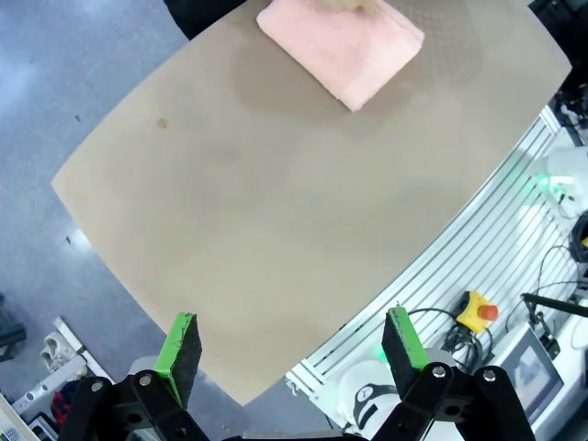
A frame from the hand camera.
> Please tell me the depth of pixel 59,142 as seen from the camera. Roughly is fine.
142 centimetres
> Pixel 432,245 or pixel 348,130: which one is nearer the camera?
pixel 348,130
> Find the depth of pixel 401,208. Roughly is fine.
59 centimetres
> Would you say pixel 412,283 is behind pixel 442,79, depth-wise, from the camera's view?
yes
> What is the depth value of pixel 96,260? Roughly is fine.
146 centimetres
> What's the straight distance from pixel 348,130 over to pixel 59,142? Roughly is fine.
159 centimetres
> Please determine how far apart pixel 401,208 and pixel 412,283 are. Roughly is fine.
24 centimetres
> Could you work out the distance between pixel 442,79 and pixel 96,260? Roughly is fine.
162 centimetres
